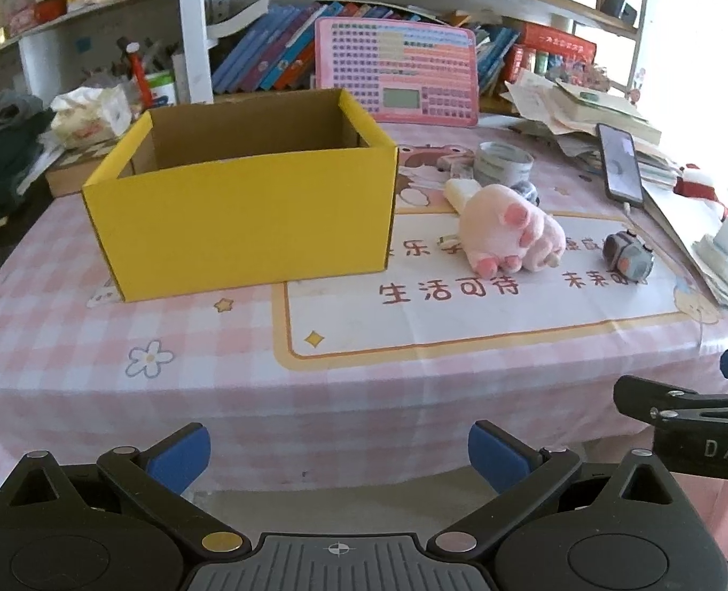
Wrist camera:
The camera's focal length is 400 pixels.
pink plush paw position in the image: (511, 229)
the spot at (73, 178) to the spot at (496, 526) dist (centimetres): 64.7
